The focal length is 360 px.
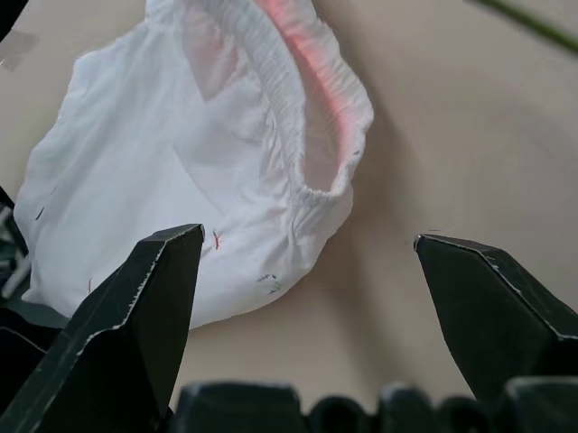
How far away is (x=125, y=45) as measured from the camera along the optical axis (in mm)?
305

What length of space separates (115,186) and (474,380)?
237 mm

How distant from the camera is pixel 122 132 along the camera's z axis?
26.2cm

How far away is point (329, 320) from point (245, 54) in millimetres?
143

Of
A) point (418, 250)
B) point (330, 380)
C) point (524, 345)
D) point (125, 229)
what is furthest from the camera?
point (125, 229)

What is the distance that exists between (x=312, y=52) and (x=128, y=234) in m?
0.152

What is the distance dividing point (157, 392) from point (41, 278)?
0.765ft

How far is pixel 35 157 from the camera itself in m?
0.307

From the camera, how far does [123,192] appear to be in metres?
0.238

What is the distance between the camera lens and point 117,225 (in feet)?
0.757

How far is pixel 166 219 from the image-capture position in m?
0.206

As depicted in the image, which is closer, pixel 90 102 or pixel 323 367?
pixel 323 367

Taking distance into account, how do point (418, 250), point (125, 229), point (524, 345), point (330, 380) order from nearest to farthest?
1. point (524, 345)
2. point (418, 250)
3. point (330, 380)
4. point (125, 229)

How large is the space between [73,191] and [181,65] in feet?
0.407

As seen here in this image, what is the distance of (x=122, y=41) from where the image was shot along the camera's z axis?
31.1 centimetres

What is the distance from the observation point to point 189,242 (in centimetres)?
8.6

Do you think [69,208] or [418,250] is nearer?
[418,250]

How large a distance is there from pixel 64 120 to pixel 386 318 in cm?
31.5

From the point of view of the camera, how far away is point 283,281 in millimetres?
141

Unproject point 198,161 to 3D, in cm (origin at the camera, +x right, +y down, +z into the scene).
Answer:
(-4.9, -3.0, 20.7)

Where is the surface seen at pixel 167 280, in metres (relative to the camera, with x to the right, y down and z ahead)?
(-0.023, 0.013, 0.070)

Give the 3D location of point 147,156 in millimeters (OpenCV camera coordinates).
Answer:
(-91, -38, 238)
